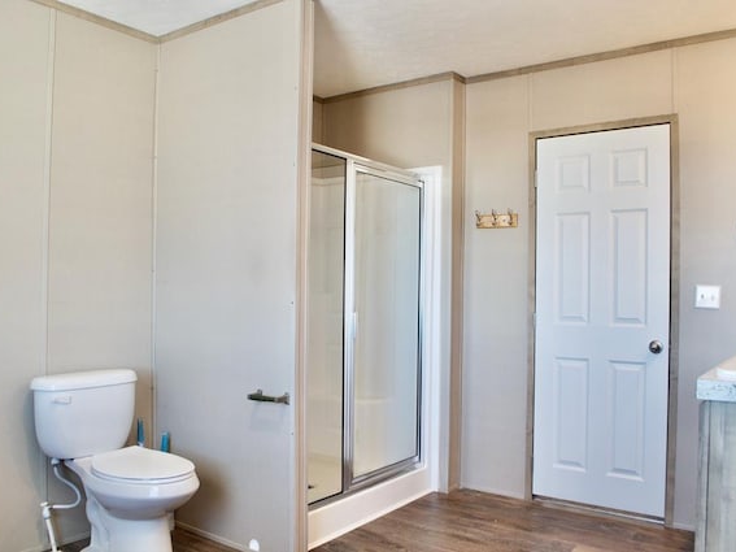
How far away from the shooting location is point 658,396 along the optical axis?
125 inches

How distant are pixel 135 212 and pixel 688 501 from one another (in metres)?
3.03

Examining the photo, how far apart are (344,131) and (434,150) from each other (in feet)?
2.22

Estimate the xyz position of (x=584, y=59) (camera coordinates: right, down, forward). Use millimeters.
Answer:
(1147, -1146, 3378)

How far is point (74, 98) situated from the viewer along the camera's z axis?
2.90 m

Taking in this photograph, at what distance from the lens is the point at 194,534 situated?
3.04 metres

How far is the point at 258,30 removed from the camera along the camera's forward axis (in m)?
2.86

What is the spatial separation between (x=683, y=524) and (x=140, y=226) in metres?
3.02

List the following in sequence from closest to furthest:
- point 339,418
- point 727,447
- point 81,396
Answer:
point 727,447 < point 81,396 < point 339,418

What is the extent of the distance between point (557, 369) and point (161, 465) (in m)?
2.08

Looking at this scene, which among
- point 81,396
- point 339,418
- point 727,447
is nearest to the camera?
point 727,447

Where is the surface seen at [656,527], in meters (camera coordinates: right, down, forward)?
(1.42, 1.24, 3.13)

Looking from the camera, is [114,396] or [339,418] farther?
[339,418]

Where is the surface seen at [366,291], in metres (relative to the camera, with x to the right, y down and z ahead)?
(-0.01, 0.09, 3.50)

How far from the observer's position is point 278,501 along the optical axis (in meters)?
2.74

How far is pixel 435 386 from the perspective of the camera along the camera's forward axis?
3728mm

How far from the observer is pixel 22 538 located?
2.71 metres

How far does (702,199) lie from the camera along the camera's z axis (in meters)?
3.07

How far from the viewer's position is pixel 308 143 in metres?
2.75

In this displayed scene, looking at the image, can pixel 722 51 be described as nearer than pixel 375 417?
Yes

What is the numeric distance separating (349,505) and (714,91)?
2.66 m

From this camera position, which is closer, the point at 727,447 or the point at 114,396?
the point at 727,447

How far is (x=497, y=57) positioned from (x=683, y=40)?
0.90 meters
